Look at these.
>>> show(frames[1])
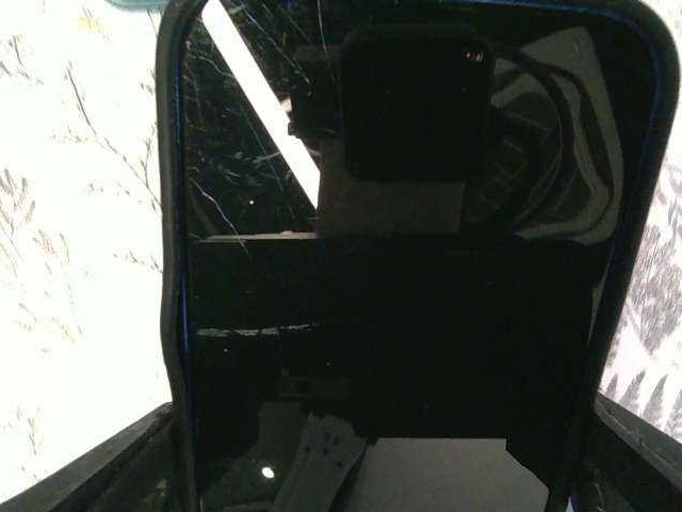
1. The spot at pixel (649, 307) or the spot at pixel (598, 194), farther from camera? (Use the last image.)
The spot at pixel (649, 307).
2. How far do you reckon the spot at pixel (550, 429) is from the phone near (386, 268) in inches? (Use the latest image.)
1.8 inches.
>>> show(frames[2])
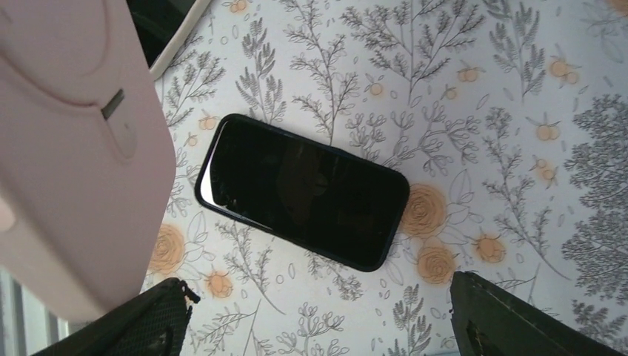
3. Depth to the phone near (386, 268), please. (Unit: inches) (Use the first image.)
2.9 inches.
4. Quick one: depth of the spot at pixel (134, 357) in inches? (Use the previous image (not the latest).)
7.8 inches.
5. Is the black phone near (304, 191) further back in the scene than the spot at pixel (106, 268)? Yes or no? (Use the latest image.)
Yes.
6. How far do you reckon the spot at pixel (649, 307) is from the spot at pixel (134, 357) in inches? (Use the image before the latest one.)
11.1 inches.
